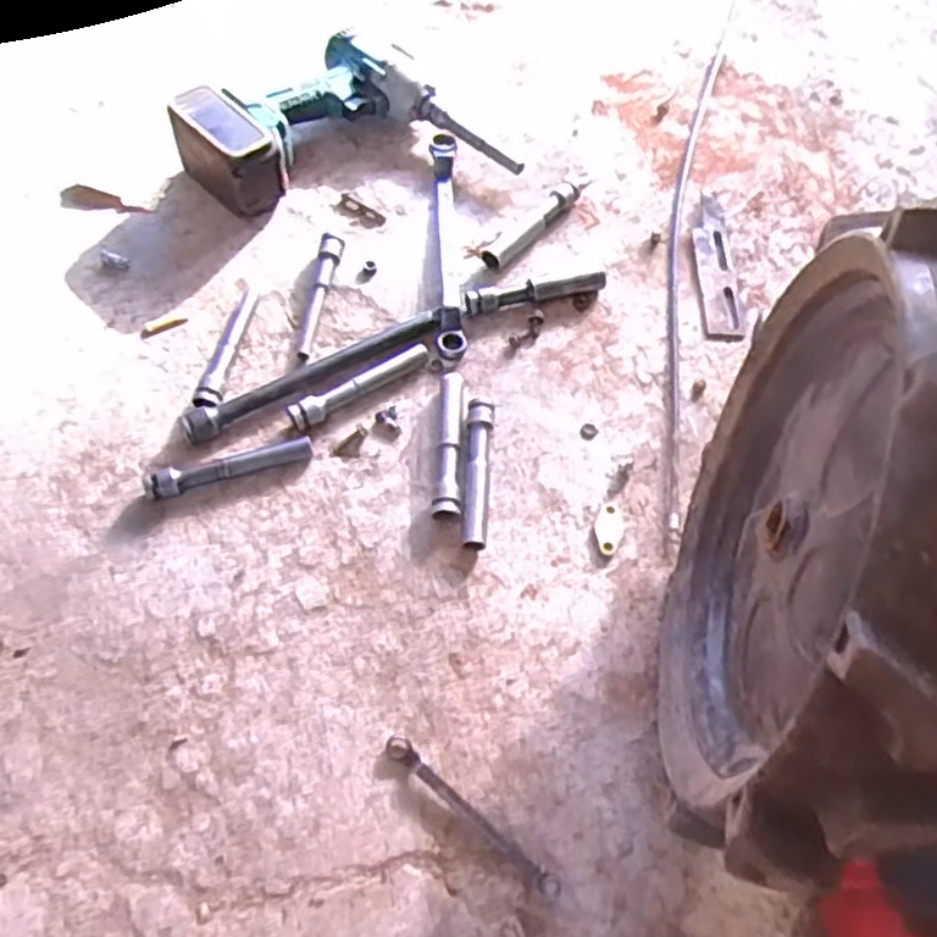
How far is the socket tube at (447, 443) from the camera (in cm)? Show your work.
Edge pixels: (450, 372), (445, 517)
Real size ≈ 11.6 cm
Size in pixels = sqrt((450 - 445)^2 + (517 - 372)^2) = 145 px
Focal length ≈ 800 px
Distance from the camera = focal length * real size / size in pixels = 800 * 11.6 / 145 = 64.0 cm
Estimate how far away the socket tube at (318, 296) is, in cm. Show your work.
Edge pixels: (336, 235), (296, 360)
Real size ≈ 11.6 cm
Size in pixels = sqrt((336 - 296)^2 + (360 - 235)^2) = 131 px
Distance from the camera = focal length * real size / size in pixels = 800 * 11.6 / 131 = 70.8 cm
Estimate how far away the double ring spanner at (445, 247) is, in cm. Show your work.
Edge pixels: (443, 132), (452, 362)
Real size ≈ 21.3 cm
Size in pixels = sqrt((452 - 443)^2 + (362 - 132)^2) = 230 px
Distance from the camera = focal length * real size / size in pixels = 800 * 21.3 / 230 = 74.1 cm
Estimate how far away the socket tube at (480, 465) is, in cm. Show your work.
Edge pixels: (481, 400), (472, 548)
Real size ≈ 11.7 cm
Size in pixels = sqrt((481 - 472)^2 + (548 - 400)^2) = 148 px
Distance from the camera = focal length * real size / size in pixels = 800 * 11.7 / 148 = 63.2 cm
